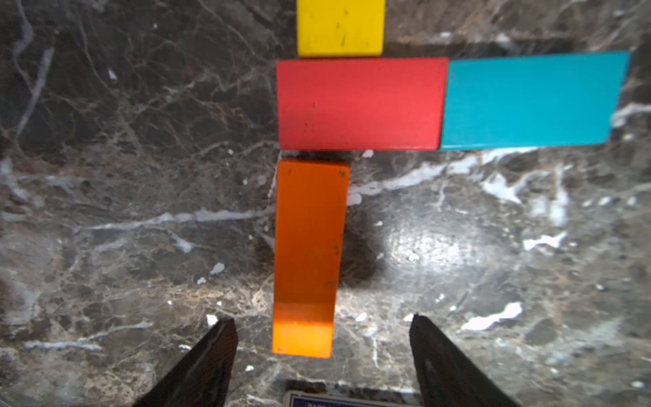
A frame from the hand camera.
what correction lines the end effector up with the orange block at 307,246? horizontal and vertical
Move 0.6 cm left and 2.7 cm up to align with the orange block at 307,246.

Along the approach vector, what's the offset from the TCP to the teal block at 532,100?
2.4 cm in the pointing direction.

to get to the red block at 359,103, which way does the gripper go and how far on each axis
1.4 cm right, 7.9 cm up and 2.6 cm forward in the hand's frame.

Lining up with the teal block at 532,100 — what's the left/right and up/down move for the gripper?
Needs 7.5 cm right and 8.0 cm up to point at the teal block at 532,100.

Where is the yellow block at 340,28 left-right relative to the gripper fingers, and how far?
My estimate is 0.7 cm right.

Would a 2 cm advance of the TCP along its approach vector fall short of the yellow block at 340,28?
yes

